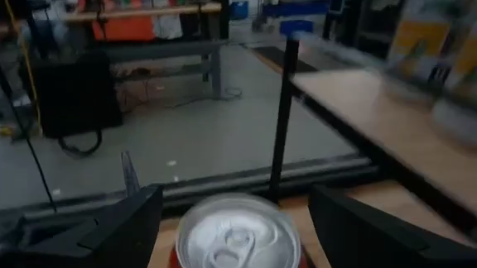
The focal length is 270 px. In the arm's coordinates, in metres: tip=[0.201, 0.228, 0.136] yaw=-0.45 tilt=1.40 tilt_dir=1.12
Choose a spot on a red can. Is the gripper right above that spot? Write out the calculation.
Red can: at (237, 259)
Spot straight below the gripper: (235, 232)
Gap right in the picture ≈ 0.000 m
Gap up in the picture ≈ -0.013 m
Picture right, in the arm's axes = (cos(yaw), sin(yaw)) = (cos(-0.45), sin(-0.45)) = (0.900, -0.435)
Picture up, in the arm's axes = (-sin(yaw), cos(yaw)) = (0.435, 0.900)
Move = gap right × picture right + gap up × picture up = 0.000 × (0.900, -0.435) + (-0.013) × (0.435, 0.900) = (-0.006, -0.012) m
Goal = tip + move = (0.201, 0.228) + (-0.006, -0.012) = (0.195, 0.216) m
Distance to move = √((-0.006)² + (-0.012)²) = 0.013 m
Lined up (within 0.02 m)? 0.013 < 0.02, so yes
